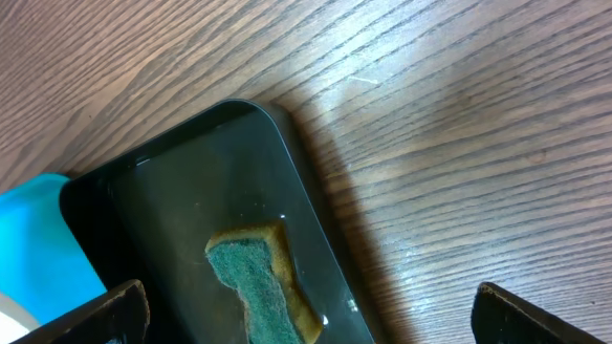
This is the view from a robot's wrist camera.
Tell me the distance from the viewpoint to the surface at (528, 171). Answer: Approximately 18.2 centimeters
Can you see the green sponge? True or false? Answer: True
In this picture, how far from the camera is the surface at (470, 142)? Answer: Approximately 18.6 centimeters
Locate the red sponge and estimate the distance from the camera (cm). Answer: Not in frame
